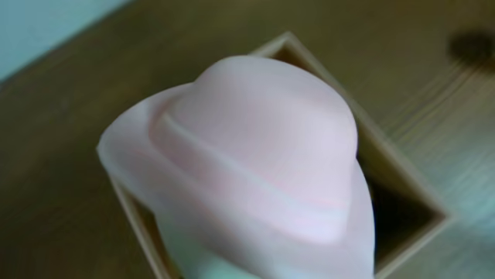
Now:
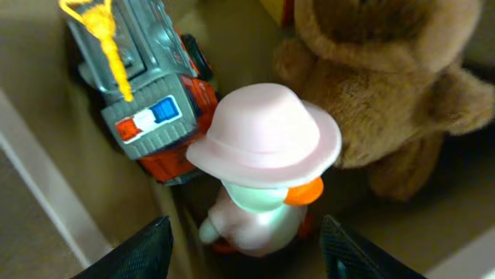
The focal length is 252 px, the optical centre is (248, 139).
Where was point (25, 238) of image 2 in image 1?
out of view
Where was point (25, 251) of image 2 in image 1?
out of view
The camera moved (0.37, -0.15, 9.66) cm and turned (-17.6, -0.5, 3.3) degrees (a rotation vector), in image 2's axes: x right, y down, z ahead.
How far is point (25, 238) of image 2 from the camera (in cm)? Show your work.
Match in image 1: out of view, so can't triangulate
Depth ≈ 19.1 cm
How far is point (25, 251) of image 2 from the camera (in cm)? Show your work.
Match in image 1: out of view, so can't triangulate
Depth ≈ 19.1 cm
